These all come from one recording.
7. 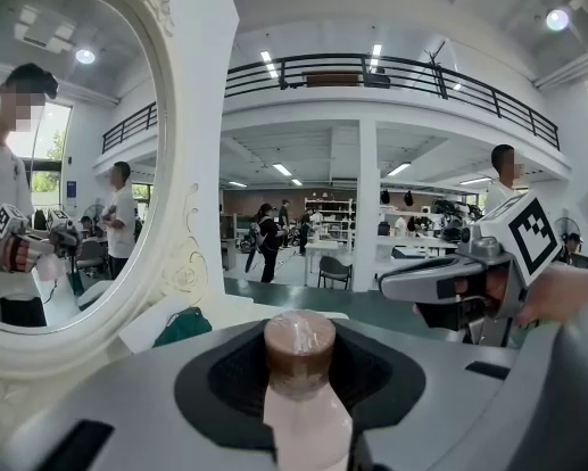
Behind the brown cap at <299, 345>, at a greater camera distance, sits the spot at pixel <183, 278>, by twenty-seven centimetres.
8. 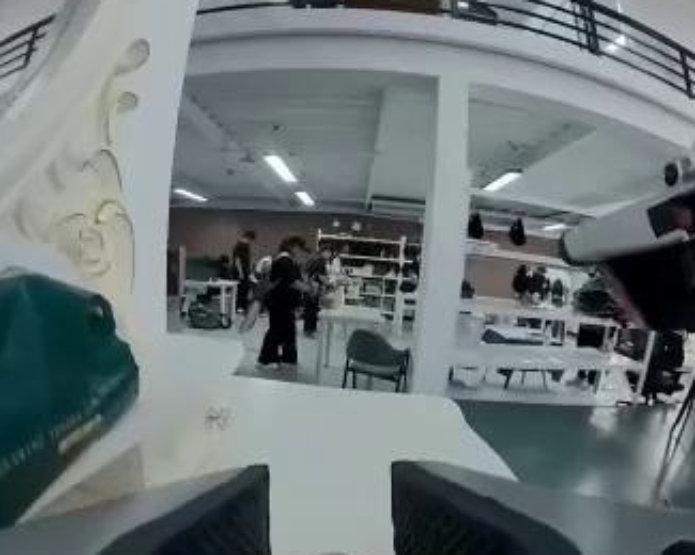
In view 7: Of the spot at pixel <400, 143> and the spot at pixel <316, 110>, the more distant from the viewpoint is the spot at pixel <400, 143>.
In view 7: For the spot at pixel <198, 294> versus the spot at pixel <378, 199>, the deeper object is the spot at pixel <378, 199>.
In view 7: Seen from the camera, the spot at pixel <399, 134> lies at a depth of two hundred forty-six centimetres.
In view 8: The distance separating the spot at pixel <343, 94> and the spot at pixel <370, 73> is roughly sixty-five centimetres.
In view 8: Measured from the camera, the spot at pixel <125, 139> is twenty-eight centimetres away.
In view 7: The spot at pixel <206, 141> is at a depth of forty-two centimetres.
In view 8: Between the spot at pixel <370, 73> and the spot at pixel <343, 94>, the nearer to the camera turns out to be the spot at pixel <370, 73>.
